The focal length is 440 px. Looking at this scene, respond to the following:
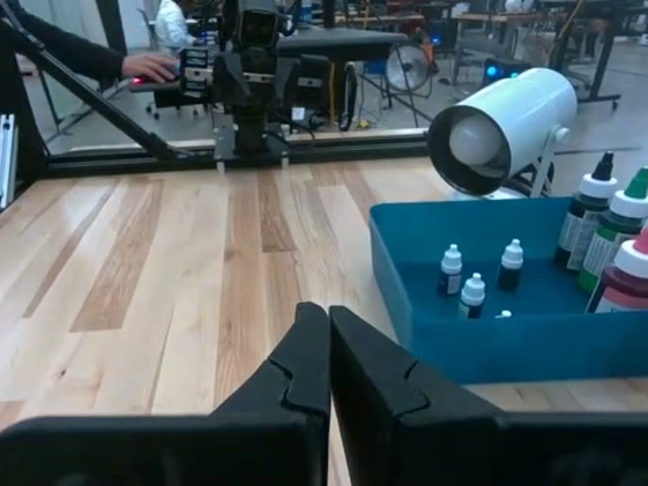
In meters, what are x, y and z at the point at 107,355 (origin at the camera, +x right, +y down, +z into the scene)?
(-0.178, 0.092, 0.343)

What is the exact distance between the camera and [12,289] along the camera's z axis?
1.376 feet

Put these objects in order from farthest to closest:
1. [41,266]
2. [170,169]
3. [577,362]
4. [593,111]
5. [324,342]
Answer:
[593,111] → [170,169] → [41,266] → [577,362] → [324,342]

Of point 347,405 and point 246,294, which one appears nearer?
point 347,405

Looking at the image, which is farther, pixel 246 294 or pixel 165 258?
pixel 165 258

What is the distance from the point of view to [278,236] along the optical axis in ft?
1.73

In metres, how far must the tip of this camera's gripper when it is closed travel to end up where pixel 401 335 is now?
0.26

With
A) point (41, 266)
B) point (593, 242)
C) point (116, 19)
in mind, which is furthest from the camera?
point (116, 19)

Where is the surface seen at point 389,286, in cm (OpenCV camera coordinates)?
(5.4, 3.8, 38.0)

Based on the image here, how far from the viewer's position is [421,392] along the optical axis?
0.07 m

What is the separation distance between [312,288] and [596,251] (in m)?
0.26

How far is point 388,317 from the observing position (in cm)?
39.7

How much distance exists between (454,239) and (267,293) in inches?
7.90

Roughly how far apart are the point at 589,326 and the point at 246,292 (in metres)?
0.28

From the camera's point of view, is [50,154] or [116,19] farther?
[116,19]

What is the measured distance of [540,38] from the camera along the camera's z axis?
424.4 cm

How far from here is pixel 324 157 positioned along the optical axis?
76.1cm

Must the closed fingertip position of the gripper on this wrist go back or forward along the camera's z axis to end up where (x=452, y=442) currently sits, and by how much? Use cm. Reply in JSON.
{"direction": "back", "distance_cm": 6.5}

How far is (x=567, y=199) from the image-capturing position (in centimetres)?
45.8

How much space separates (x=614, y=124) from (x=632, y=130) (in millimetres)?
147

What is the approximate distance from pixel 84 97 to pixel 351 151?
17.22 inches

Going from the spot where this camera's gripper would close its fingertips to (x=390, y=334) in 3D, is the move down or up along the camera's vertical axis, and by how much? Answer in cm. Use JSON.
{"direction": "down", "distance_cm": 5.8}

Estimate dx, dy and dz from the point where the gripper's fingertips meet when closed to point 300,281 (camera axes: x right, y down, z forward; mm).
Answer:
(-26, 20, 334)

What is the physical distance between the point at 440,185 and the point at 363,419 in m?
0.62

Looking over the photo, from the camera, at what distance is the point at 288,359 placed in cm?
7.5

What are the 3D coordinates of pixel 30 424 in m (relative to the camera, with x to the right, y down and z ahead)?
(-0.024, 0.015, 0.033)

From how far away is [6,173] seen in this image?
0.60 meters
